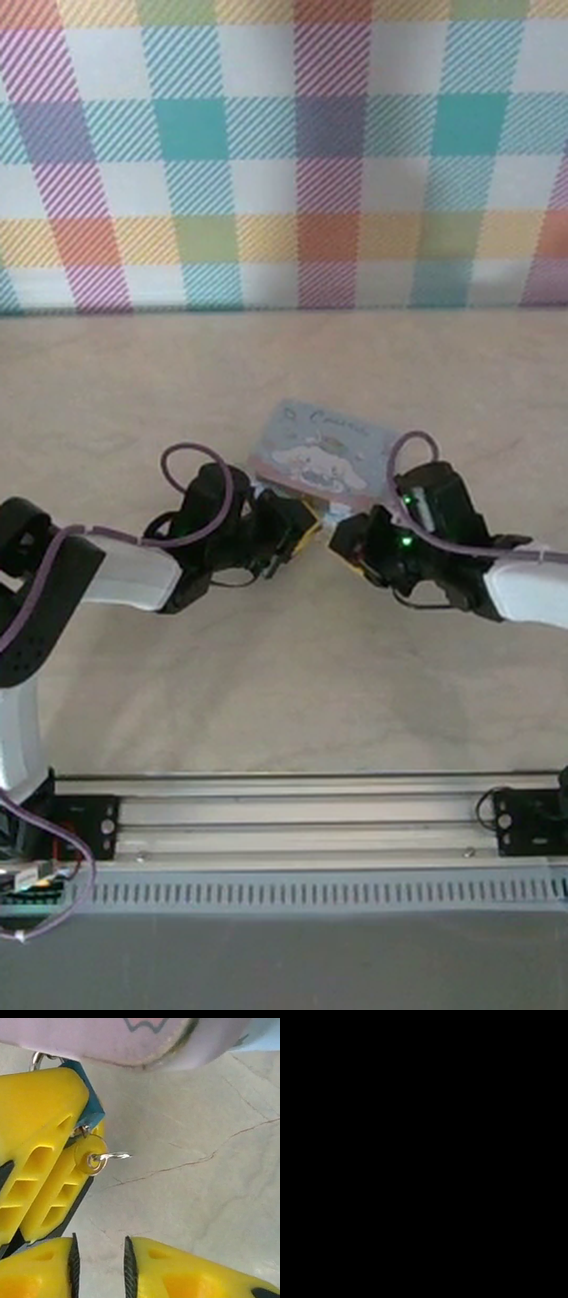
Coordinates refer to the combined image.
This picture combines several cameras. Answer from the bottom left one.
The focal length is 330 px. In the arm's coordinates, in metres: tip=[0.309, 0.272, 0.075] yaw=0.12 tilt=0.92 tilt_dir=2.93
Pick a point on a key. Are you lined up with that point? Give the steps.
Key: pixel (92, 1155)
Where the gripper would land if lowered straight down: (224, 1196)
Offset right in the picture ~ -0.035 m
Offset up in the picture ~ 0.017 m
Picture right, in the arm's axes = (cos(yaw), sin(yaw)) = (cos(0.12), sin(0.12)) = (0.993, 0.120)
Picture up, in the arm's axes = (-sin(yaw), cos(yaw)) = (-0.120, 0.993)
Move = offset right * picture right + offset up * picture up = -0.035 * (0.993, 0.120) + 0.017 * (-0.120, 0.993) = (-0.037, 0.013) m
New position = tip + move = (0.309, 0.272) + (-0.037, 0.013) = (0.272, 0.285) m
Length of the move = sqrt((-0.037)**2 + 0.013**2) = 0.039 m
Lined up (within 0.02 m)? 0.039 >= 0.02, so no
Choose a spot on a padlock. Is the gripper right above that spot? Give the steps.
Padlock: pixel (92, 1101)
Where the gripper would land if lowered straight down: (224, 1196)
Offset right in the picture ~ -0.028 m
Offset up in the picture ~ 0.040 m
Picture right, in the arm's axes = (cos(yaw), sin(yaw)) = (cos(0.12), sin(0.12)) = (0.993, 0.120)
Picture up, in the arm's axes = (-sin(yaw), cos(yaw)) = (-0.120, 0.993)
Move = offset right * picture right + offset up * picture up = -0.028 * (0.993, 0.120) + 0.040 * (-0.120, 0.993) = (-0.033, 0.036) m
New position = tip + move = (0.309, 0.272) + (-0.033, 0.036) = (0.276, 0.308) m
Length of the move = sqrt((-0.033)**2 + 0.036**2) = 0.049 m
Lined up (within 0.02 m)? 0.049 >= 0.02, so no
